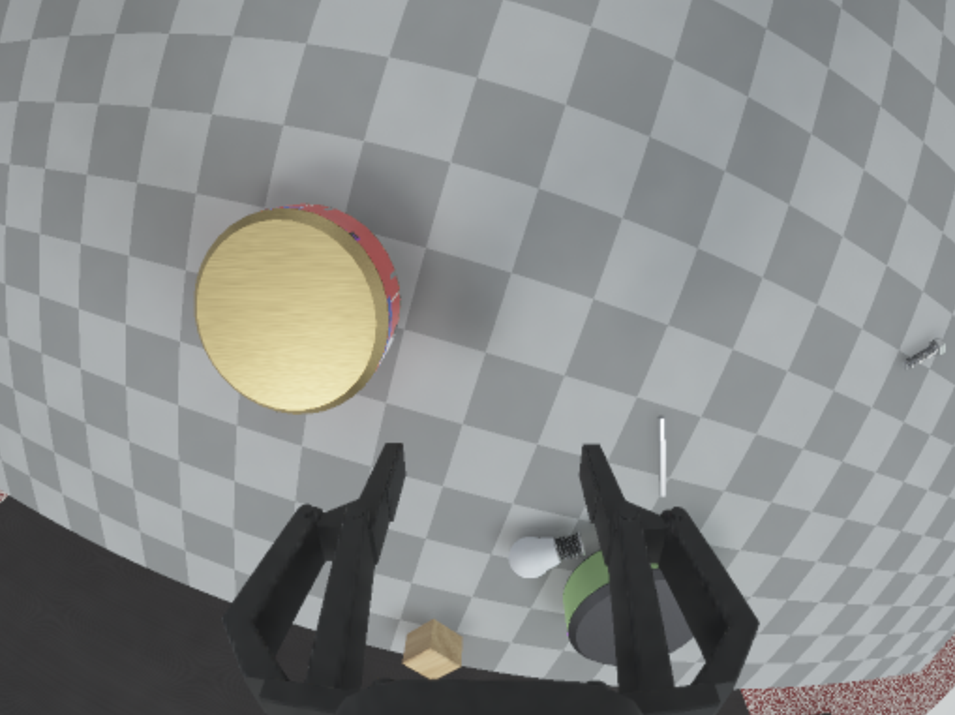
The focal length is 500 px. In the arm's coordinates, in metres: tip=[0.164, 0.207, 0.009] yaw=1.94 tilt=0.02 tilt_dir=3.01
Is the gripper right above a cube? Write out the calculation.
Cube: pixel (432, 650)
Going straight down, the gripper lands at: (491, 392)
Offset right in the picture ≈ -0.035 m
Offset up in the picture ≈ -0.157 m
Picture right, in the arm's axes = (cos(yaw), sin(yaw)) = (cos(1.94), sin(1.94)) = (-0.361, 0.933)
Picture up, in the arm's axes = (-sin(yaw), cos(yaw)) = (-0.933, -0.361)
Move = offset right × picture right + offset up × picture up = -0.035 × (-0.361, 0.933) + (-0.157) × (-0.933, -0.361) = (0.159, 0.024) m
Goal = tip + move = (0.164, 0.207) + (0.159, 0.024) = (0.323, 0.231) m
Length of the move = √(0.159² + 0.024²) = 0.161 m
Lined up (within 0.02 m)? 0.161 ≥ 0.02, so no
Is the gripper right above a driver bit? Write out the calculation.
Driver bit: pixel (661, 456)
Going straight down, the gripper lands at: (491, 392)
Offset right in the picture ≈ 0.085 m
Offset up in the picture ≈ -0.034 m
Picture right, in the arm's axes = (cos(yaw), sin(yaw)) = (cos(1.94), sin(1.94)) = (-0.361, 0.933)
Picture up, in the arm's axes = (-sin(yaw), cos(yaw)) = (-0.933, -0.361)
Move = offset right × picture right + offset up × picture up = 0.085 × (-0.361, 0.933) + (-0.034) × (-0.933, -0.361) = (0.001, 0.092) m
Goal = tip + move = (0.164, 0.207) + (0.001, 0.092) = (0.165, 0.299) m
Length of the move = √(0.001² + 0.092²) = 0.092 m
Lined up (within 0.02 m)? 0.092 ≥ 0.02, so no
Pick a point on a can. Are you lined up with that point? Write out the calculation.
Can: pixel (297, 306)
Going straight down, the gripper lands at: (491, 392)
Offset right in the picture ≈ -0.074 m
Offset up in the picture ≈ 0.051 m
Picture right, in the arm's axes = (cos(yaw), sin(yaw)) = (cos(1.94), sin(1.94)) = (-0.361, 0.933)
Picture up, in the arm's axes = (-sin(yaw), cos(yaw)) = (-0.933, -0.361)
Move = offset right × picture right + offset up × picture up = -0.074 × (-0.361, 0.933) + 0.051 × (-0.933, -0.361) = (-0.021, -0.087) m
Goal = tip + move = (0.164, 0.207) + (-0.021, -0.087) = (0.143, 0.120) m
Length of the move = √((-0.021)² + (-0.087)²) = 0.089 m
Lined up (within 0.02 m)? 0.089 ≥ 0.02, so no
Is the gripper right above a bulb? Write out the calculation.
Bulb: pixel (543, 554)
Going straight down, the gripper lands at: (491, 392)
Offset right in the picture ≈ 0.027 m
Offset up in the picture ≈ -0.083 m
Picture right, in the arm's axes = (cos(yaw), sin(yaw)) = (cos(1.94), sin(1.94)) = (-0.361, 0.933)
Picture up, in the arm's axes = (-sin(yaw), cos(yaw)) = (-0.933, -0.361)
Move = offset right × picture right + offset up × picture up = 0.027 × (-0.361, 0.933) + (-0.083) × (-0.933, -0.361) = (0.068, 0.055) m
Goal = tip + move = (0.164, 0.207) + (0.068, 0.055) = (0.232, 0.262) m
Length of the move = √(0.068² + 0.055²) = 0.087 m
Lined up (within 0.02 m)? 0.087 ≥ 0.02, so no
